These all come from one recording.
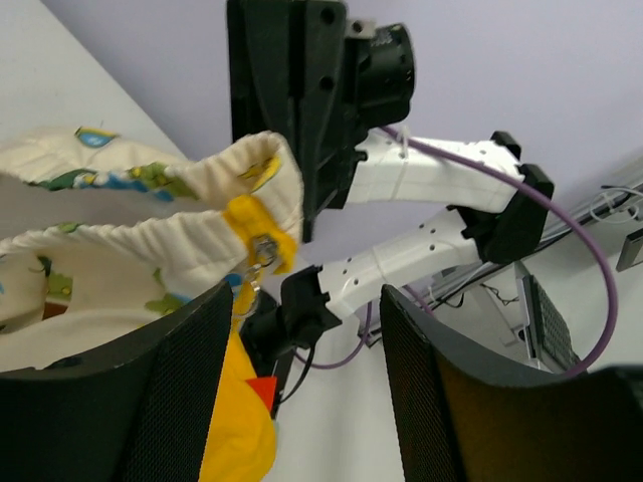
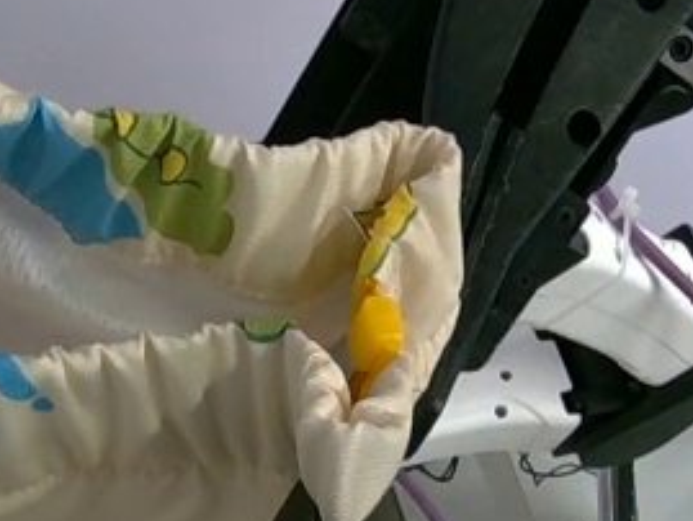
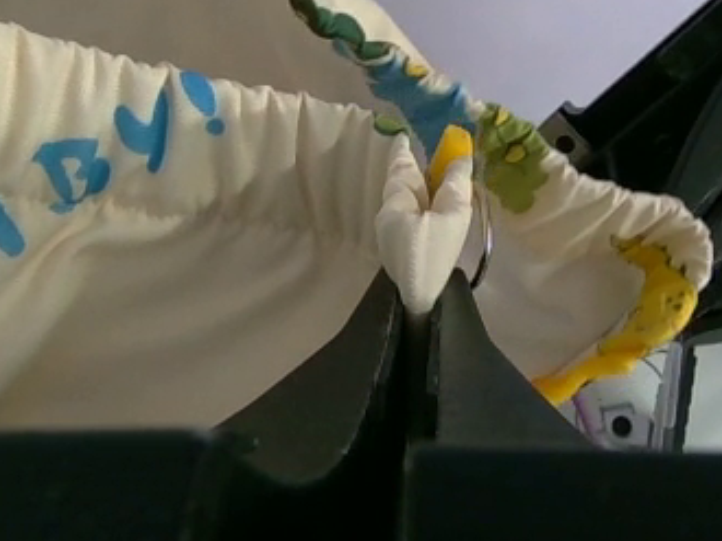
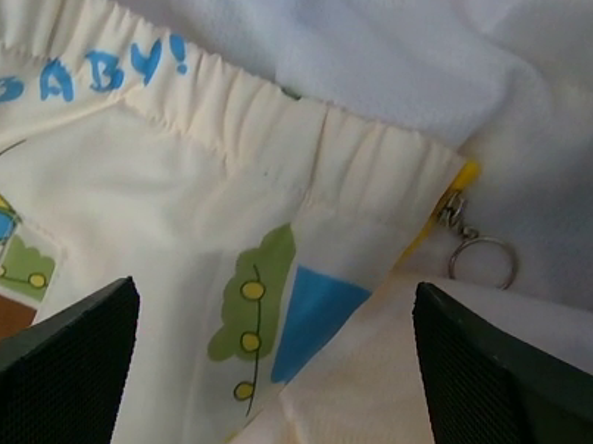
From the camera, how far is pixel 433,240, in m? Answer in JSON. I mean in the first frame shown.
{"result_m": 0.462}
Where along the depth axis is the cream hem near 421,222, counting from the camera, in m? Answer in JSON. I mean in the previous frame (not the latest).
{"result_m": 0.129}
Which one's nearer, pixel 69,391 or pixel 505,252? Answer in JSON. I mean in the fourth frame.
{"result": "pixel 69,391"}
